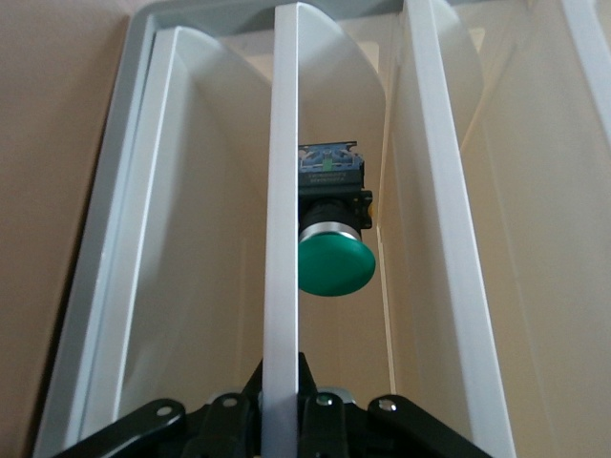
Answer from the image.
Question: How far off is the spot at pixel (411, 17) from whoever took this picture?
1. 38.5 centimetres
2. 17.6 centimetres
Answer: 2. 17.6 centimetres

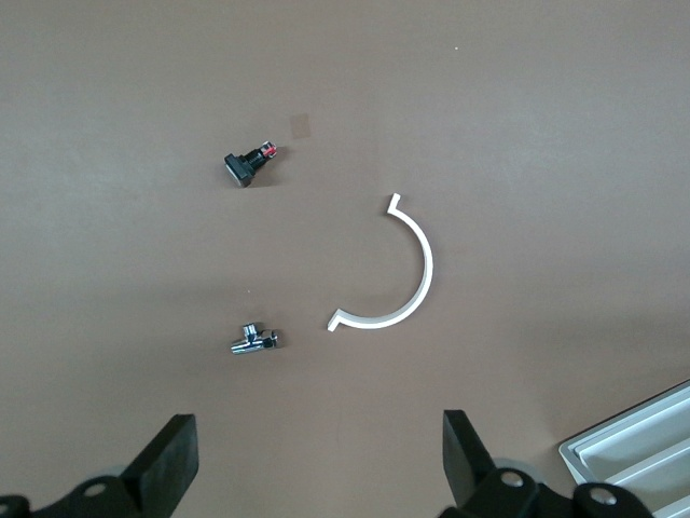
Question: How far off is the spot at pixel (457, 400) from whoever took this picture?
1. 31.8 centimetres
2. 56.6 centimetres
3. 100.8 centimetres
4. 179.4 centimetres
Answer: 2. 56.6 centimetres

